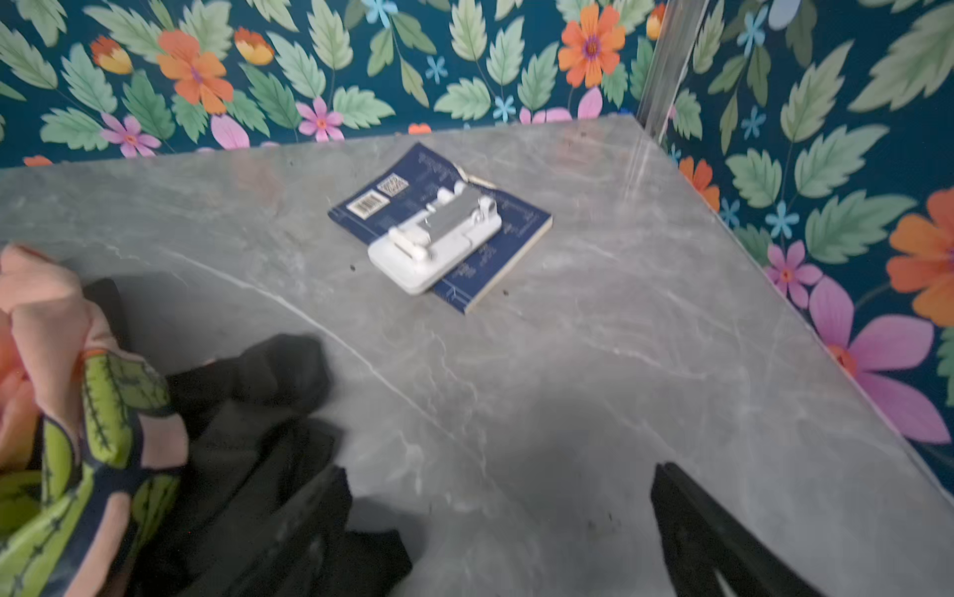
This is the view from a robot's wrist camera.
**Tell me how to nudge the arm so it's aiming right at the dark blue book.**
Left 9.9 cm / up 1.3 cm.

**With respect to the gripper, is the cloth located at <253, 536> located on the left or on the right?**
Left.

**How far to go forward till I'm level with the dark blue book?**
29.2 cm.

